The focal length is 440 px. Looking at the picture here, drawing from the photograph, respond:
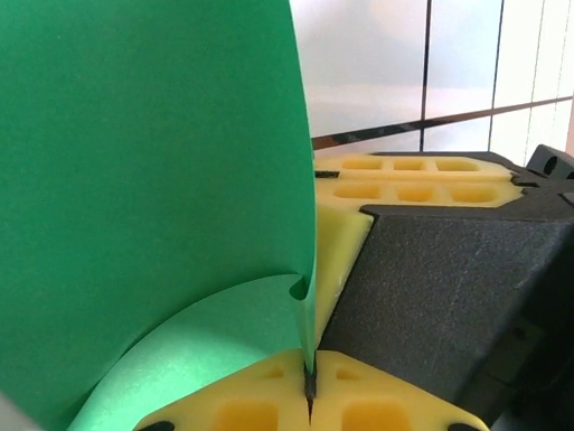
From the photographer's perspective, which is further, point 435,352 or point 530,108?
point 530,108

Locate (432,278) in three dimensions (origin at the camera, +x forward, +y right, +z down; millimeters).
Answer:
(83, 28, 12)

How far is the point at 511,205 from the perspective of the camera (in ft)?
0.27

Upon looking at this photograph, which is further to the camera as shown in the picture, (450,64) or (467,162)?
(450,64)

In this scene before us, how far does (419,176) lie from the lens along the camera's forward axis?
0.337 feet

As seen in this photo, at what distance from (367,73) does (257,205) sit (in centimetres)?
7.3

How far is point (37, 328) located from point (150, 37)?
58 mm

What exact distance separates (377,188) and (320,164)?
0.03m

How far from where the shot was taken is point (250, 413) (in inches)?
2.84

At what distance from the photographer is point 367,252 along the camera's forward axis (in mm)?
83

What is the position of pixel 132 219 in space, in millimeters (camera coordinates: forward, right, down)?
(90, -31, 1)

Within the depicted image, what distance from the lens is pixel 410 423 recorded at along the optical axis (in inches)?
2.58

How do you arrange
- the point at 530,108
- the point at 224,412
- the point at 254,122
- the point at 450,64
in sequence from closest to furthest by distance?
the point at 224,412
the point at 254,122
the point at 450,64
the point at 530,108

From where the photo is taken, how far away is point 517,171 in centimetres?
10.7

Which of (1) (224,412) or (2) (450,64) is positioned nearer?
(1) (224,412)

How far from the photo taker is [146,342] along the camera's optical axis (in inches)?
3.87

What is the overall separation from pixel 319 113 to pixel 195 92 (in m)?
0.05

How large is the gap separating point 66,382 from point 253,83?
74mm

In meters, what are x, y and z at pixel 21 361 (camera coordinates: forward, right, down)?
(0.081, -0.048, 0.026)

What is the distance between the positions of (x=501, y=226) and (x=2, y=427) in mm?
96

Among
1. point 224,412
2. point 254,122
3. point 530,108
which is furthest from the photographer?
point 530,108

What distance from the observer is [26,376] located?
82 mm

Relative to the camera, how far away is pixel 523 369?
0.292 feet
